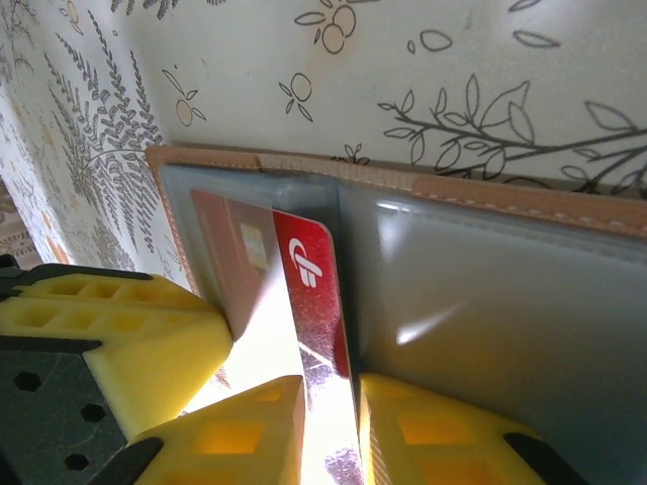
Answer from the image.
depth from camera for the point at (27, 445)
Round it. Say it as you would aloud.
Ten centimetres
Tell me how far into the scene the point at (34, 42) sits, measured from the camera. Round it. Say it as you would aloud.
Nineteen centimetres
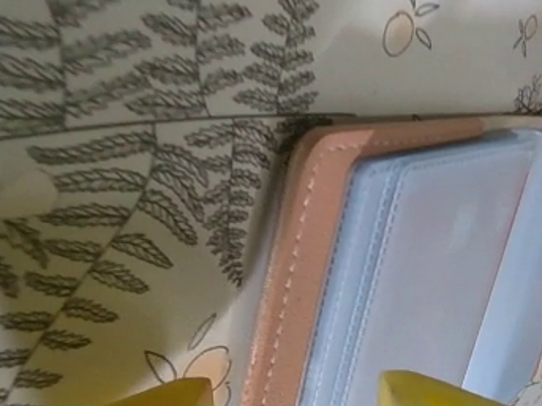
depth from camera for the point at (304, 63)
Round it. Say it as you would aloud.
Nine centimetres
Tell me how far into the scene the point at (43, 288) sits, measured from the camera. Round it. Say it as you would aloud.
Eight centimetres
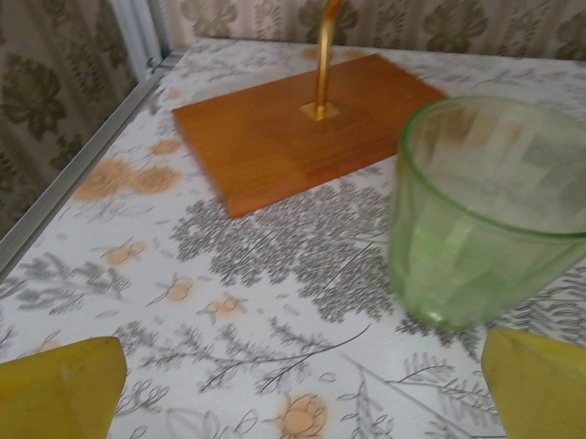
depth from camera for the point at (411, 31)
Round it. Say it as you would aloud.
Forty-one centimetres
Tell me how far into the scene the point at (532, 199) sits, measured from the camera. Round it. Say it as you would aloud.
Sixteen centimetres
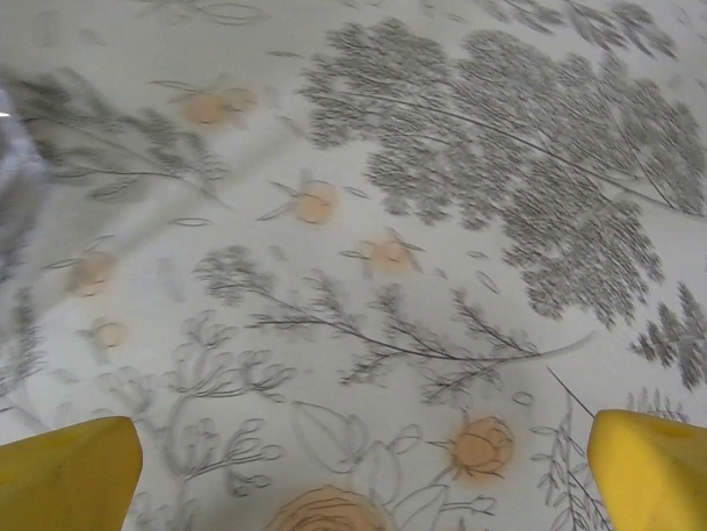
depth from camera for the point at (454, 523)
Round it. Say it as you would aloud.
Fourteen centimetres
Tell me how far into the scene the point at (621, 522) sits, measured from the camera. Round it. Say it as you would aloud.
Eight centimetres
